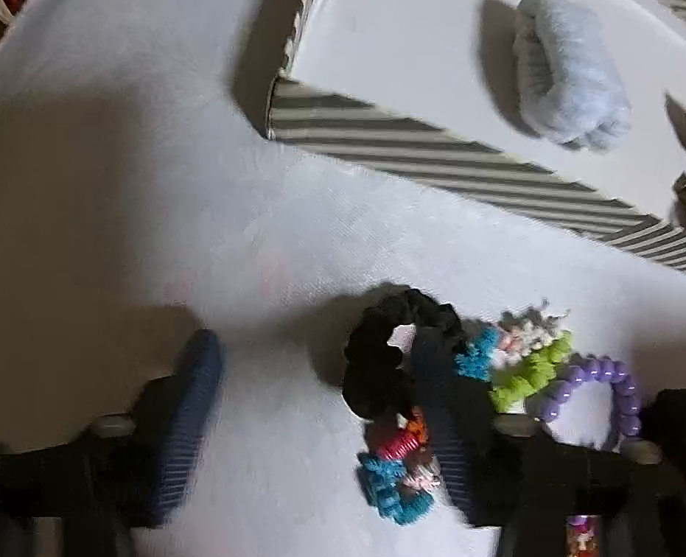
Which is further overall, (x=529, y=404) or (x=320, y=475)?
(x=529, y=404)

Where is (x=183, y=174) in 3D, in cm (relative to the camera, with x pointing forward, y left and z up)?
(14.3, 5.3, 3.4)

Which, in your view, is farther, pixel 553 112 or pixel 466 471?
pixel 553 112

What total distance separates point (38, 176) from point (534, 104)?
0.194m

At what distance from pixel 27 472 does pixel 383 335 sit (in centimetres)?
9.9

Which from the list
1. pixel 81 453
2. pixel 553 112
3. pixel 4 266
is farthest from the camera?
pixel 553 112

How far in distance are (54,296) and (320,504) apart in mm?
107

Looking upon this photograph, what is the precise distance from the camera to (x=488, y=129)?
0.177m

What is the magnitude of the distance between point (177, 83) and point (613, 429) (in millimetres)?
227

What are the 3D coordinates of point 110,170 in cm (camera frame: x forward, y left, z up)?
(13.6, 7.9, 3.5)

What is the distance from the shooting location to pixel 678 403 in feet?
0.516

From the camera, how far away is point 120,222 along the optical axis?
0.440 feet

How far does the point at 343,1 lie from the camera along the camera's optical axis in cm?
17.4

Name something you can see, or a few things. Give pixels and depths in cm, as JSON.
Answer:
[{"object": "black scrunchie", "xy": [376, 355], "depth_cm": 12.7}]

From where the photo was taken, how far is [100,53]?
14.3cm

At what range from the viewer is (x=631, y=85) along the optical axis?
0.718ft

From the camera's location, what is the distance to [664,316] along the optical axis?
187mm

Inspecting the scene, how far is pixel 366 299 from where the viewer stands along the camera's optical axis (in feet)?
0.490
